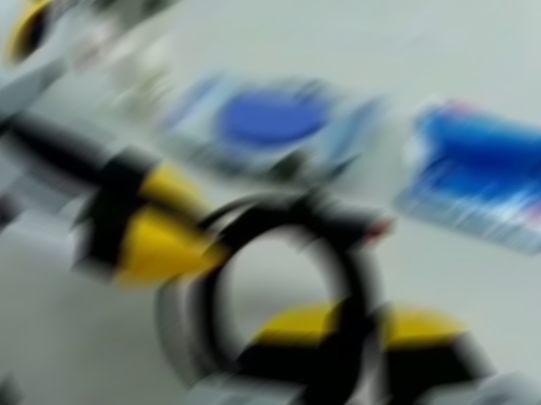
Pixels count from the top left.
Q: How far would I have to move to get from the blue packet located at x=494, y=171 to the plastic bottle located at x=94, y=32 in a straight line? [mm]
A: ~470 millimeters
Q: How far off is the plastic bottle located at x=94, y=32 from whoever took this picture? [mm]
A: Roughly 342 millimeters from the viewpoint.
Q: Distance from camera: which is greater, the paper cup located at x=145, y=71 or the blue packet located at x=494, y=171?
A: The paper cup is farther.
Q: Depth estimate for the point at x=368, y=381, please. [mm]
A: 148 millimeters, roughly.
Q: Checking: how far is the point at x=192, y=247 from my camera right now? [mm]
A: Looks like 142 millimeters.
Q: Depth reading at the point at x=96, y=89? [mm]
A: Approximately 482 millimeters.
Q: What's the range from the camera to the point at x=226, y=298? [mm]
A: Roughly 200 millimeters from the viewpoint.
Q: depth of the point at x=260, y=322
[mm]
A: Close to 185 millimeters.
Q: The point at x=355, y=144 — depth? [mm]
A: Close to 221 millimeters.
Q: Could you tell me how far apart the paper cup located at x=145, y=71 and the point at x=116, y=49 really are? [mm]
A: Best guess: 73 millimeters.
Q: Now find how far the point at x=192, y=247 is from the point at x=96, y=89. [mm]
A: About 481 millimeters apart.
